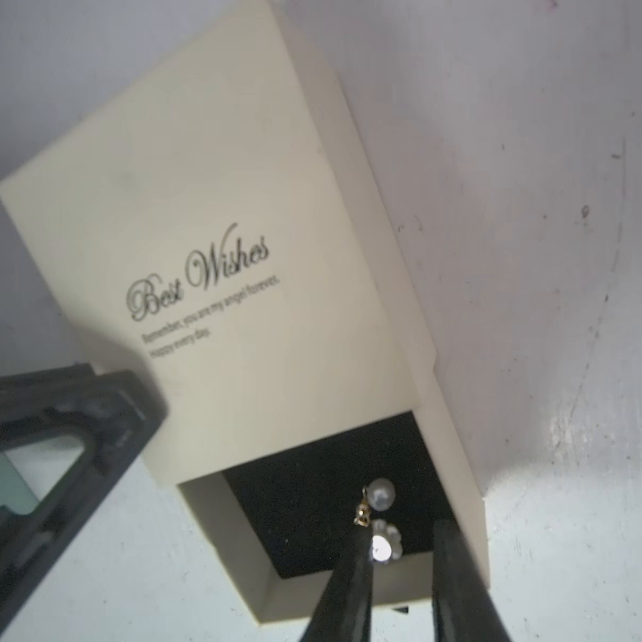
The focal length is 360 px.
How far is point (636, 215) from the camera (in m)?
0.089
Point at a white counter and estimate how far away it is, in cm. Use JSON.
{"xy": [621, 166], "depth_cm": 8.7}
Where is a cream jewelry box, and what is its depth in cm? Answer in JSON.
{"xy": [200, 234], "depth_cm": 7.9}
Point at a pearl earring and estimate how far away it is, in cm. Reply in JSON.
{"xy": [383, 545], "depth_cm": 11.8}
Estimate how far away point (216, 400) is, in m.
0.089
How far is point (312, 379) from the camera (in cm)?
8.2
